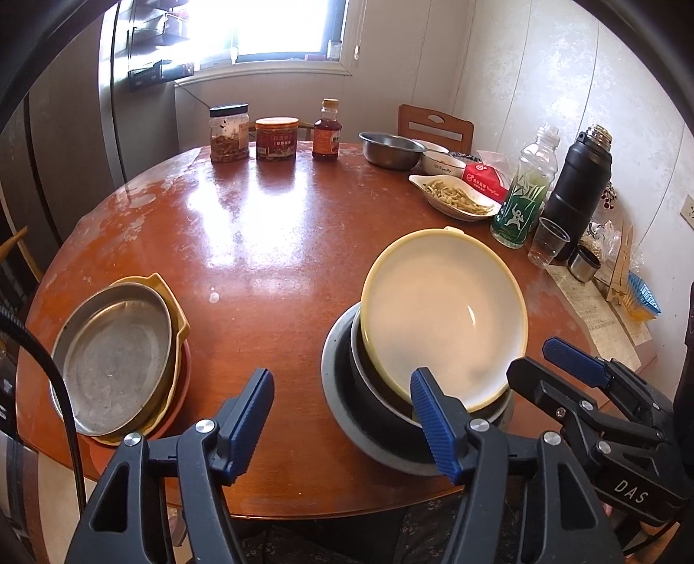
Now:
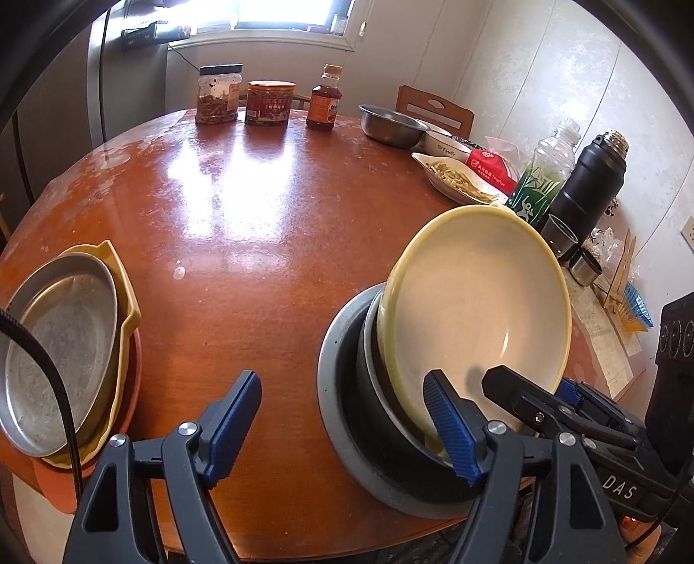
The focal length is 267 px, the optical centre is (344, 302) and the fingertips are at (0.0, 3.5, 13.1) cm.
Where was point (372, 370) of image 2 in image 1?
[359, 364]
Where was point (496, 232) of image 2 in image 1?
[450, 249]
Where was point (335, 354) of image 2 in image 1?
[333, 350]
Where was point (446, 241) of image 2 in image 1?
[408, 261]
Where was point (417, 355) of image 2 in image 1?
[398, 354]
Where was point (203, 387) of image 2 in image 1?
[239, 382]
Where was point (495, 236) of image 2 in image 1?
[450, 252]
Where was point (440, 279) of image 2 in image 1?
[407, 289]
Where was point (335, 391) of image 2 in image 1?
[335, 381]
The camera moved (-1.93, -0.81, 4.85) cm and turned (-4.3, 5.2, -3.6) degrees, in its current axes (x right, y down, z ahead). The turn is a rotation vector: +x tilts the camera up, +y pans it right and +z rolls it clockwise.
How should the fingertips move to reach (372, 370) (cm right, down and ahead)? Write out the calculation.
Same point in image 1: (359, 364)
Lens distortion: small
With the camera's turn undone = (359, 364) rotated by (4.3, -5.2, 3.6) degrees = (331, 343)
Shift in x = 331 - 372 = -41 px
Pixels from centre = 331 - 344 = -13 px
Depth = (focal length · move right - pixels from centre · move ahead) / shift = (267 · (-1.93) - (-13) · 4.85) / (-41) = (-515.31 - (-63.05)) / (-41) = -452.26 / (-41) = 11.0 cm
Right of the camera = (x - centre x) · depth / focal length = (372 - 344) · 11.0 / 267 = 1.2 cm
Down from the camera = (y - centre y) · depth / focal length = (370 - 302) · 11.0 / 267 = 2.8 cm
From the fingertips = (right, down, depth) - fingertips = (1.2, 2.8, 11.0) - (0.0, 3.5, 13.1) = (1.2, -0.7, -2.1) cm
Between the fingers? maybe
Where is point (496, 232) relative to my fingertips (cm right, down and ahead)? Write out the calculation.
Same point in image 1: (450, 249)
Lens distortion: too large to triangulate
Depth by eye ≈ 11.8 cm
Right of the camera ≈ 7.8 cm
Down from the camera ≈ -3.6 cm
From the fingertips = (right, down, depth) - fingertips = (7.8, -3.6, 11.8) - (0.0, 3.5, 13.1) = (7.8, -7.1, -1.3) cm
Between the fingers? no
